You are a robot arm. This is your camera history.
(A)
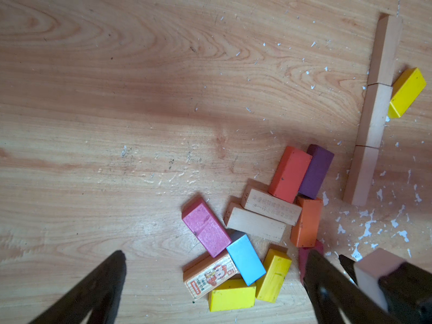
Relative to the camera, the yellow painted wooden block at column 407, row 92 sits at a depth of 9.6 inches.
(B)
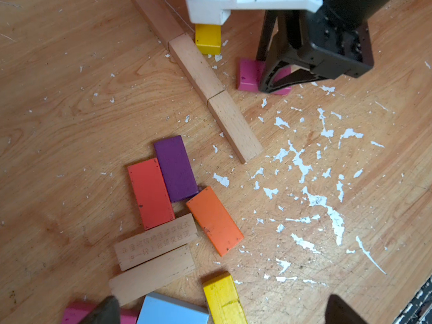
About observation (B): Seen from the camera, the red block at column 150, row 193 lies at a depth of 8.5 inches.
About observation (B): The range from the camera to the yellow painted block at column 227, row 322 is 8.1 inches.
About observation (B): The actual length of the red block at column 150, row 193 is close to 2.4 inches.
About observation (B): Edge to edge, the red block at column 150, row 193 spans 1.2 inches.
